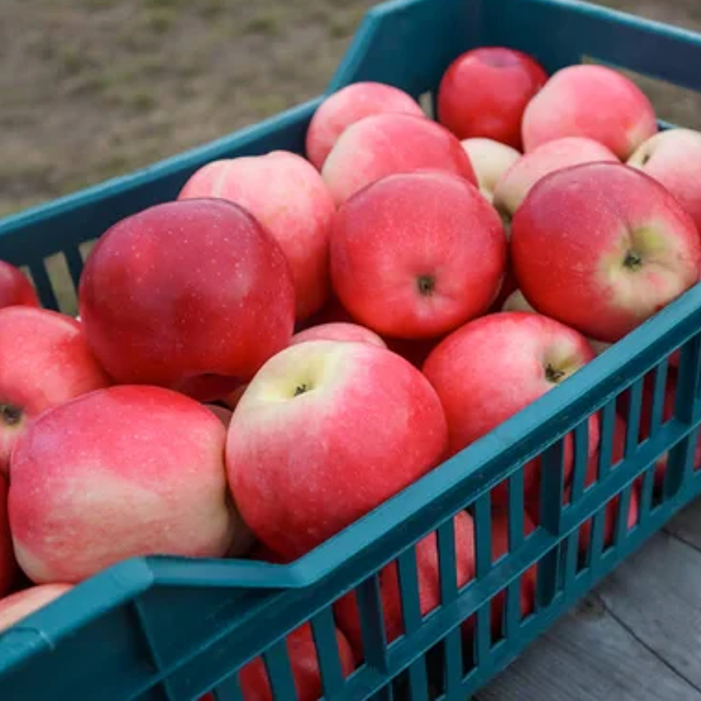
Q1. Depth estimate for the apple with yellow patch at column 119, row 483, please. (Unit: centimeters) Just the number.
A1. 51.1

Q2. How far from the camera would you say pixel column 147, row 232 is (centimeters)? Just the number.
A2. 56.5

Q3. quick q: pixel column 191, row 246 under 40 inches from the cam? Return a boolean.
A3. True

